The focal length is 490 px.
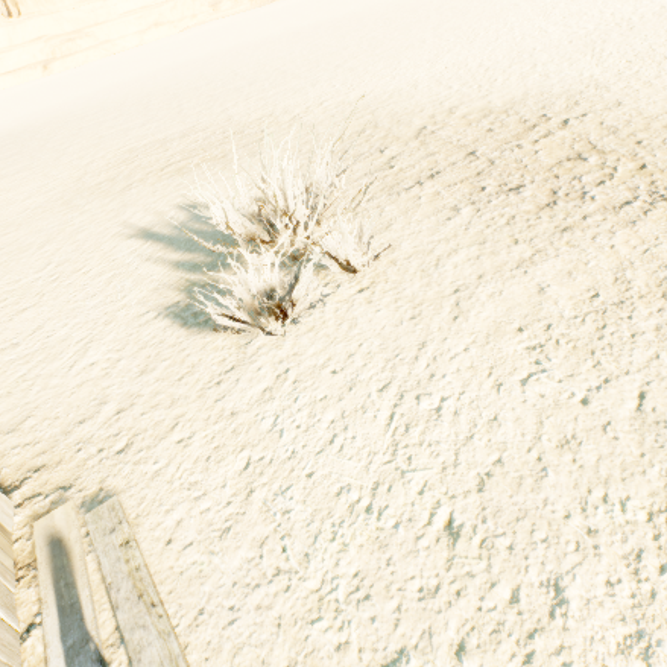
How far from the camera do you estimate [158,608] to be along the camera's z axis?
86.1 inches

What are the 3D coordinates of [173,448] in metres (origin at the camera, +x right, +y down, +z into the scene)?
(-1.04, 0.74, 3.06)

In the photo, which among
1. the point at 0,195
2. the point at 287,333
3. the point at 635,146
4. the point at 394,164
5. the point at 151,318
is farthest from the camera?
the point at 0,195

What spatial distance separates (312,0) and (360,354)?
6770cm

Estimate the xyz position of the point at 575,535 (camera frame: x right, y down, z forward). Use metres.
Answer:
(1.03, 0.87, 2.18)

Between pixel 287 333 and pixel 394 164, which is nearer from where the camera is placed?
pixel 287 333

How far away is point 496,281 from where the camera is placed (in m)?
3.81

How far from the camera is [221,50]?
2970 centimetres

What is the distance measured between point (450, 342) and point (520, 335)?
0.44 meters

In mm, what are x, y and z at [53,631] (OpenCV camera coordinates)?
(-1325, 1407, 2203)

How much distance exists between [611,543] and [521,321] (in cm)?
158

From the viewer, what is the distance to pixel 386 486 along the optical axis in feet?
8.35

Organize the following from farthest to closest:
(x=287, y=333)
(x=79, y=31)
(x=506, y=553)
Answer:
(x=79, y=31)
(x=287, y=333)
(x=506, y=553)

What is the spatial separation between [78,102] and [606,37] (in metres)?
25.7

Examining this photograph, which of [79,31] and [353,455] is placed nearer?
[353,455]

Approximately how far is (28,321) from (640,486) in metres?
5.49

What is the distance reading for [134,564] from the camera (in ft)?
7.84

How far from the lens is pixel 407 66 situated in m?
11.5

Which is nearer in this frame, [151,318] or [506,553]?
[506,553]

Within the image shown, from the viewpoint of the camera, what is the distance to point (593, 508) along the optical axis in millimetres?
2264

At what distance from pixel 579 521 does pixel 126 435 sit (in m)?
2.71

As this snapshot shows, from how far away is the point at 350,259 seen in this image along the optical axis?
4.44 metres

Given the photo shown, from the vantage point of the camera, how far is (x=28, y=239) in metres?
7.43
